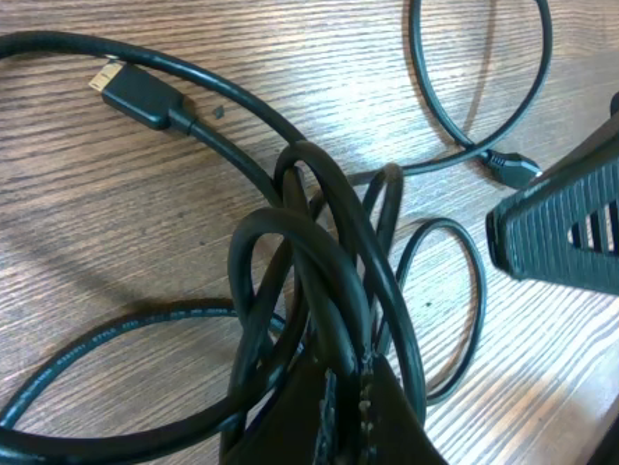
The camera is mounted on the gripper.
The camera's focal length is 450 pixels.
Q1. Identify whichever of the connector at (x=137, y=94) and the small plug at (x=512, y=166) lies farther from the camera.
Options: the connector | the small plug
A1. the small plug

